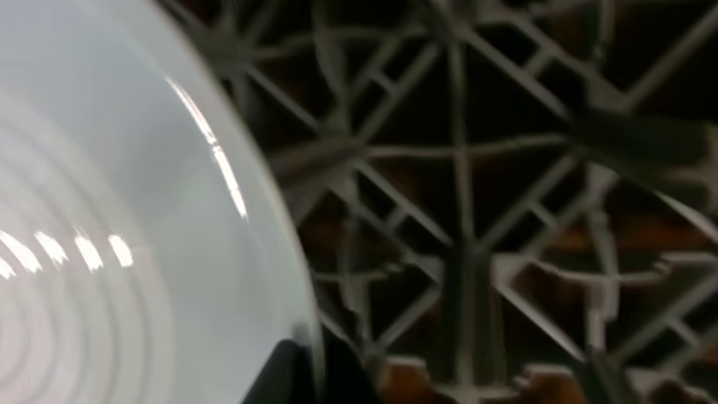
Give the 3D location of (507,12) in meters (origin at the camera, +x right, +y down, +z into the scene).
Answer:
(0.044, -0.057, 0.150)

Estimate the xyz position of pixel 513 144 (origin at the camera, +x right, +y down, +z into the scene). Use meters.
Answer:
(0.048, -0.018, 0.158)

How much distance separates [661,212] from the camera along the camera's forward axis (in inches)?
6.00

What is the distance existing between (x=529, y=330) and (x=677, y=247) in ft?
0.164

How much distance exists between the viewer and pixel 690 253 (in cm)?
15.3

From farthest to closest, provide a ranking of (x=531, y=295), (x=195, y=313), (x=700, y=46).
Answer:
(x=531, y=295) → (x=700, y=46) → (x=195, y=313)

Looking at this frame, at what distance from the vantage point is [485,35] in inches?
6.01

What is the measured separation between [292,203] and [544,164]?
0.084 meters

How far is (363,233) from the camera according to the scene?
0.174 m

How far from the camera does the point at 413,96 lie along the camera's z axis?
16.1cm

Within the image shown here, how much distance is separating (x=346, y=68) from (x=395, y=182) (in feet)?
0.136

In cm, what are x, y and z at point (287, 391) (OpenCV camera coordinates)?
(-1.0, 2.7, 7.1)

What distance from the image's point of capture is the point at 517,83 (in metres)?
0.154

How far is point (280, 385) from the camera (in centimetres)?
7.2

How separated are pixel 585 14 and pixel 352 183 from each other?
8.7 centimetres

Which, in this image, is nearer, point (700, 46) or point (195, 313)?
point (195, 313)

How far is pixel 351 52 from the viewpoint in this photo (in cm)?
16.2

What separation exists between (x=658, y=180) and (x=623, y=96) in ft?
0.088

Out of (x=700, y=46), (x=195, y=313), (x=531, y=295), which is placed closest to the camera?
(x=195, y=313)

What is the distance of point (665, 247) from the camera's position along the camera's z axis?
0.505 ft

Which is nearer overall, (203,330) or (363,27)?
(203,330)
